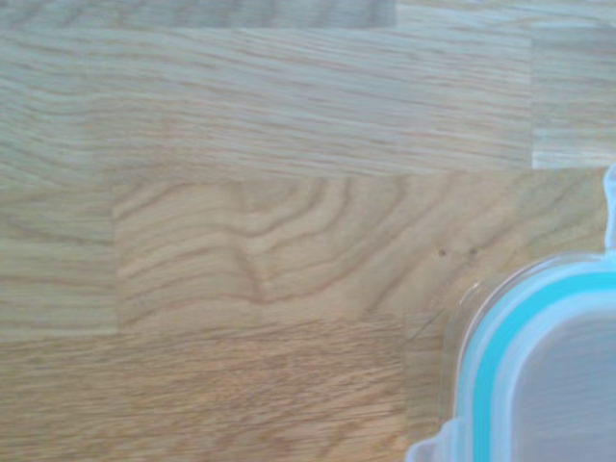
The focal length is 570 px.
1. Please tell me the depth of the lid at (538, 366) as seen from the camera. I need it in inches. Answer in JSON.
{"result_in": 8.6}
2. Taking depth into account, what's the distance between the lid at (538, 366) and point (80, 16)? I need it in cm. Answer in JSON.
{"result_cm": 20.4}
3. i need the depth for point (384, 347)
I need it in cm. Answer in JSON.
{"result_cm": 21.3}
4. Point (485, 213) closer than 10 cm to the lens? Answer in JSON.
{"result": false}
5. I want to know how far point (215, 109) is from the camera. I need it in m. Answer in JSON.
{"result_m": 0.199}
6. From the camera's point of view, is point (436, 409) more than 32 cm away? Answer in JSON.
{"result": false}
